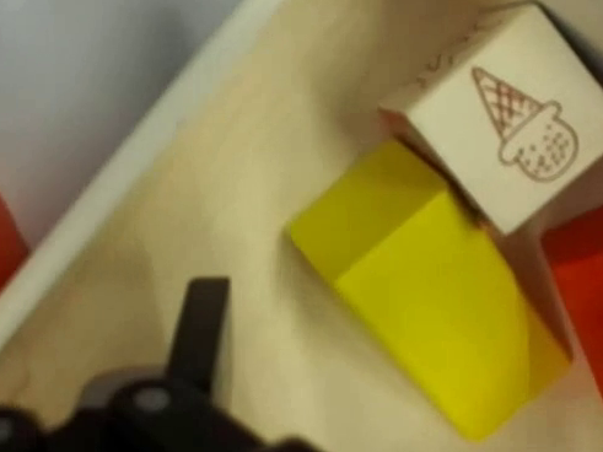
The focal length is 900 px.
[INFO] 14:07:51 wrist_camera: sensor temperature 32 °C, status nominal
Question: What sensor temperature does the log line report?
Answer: The log line reports a sensor temperature of 32 °C.

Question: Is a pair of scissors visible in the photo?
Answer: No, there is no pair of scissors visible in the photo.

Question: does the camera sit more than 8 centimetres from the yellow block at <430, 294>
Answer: yes

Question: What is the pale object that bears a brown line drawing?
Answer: It is a toy block decorated with a picture of an ice cream cone.

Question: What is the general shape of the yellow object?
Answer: The yellow object is an elongated, roughly rectangular solid.

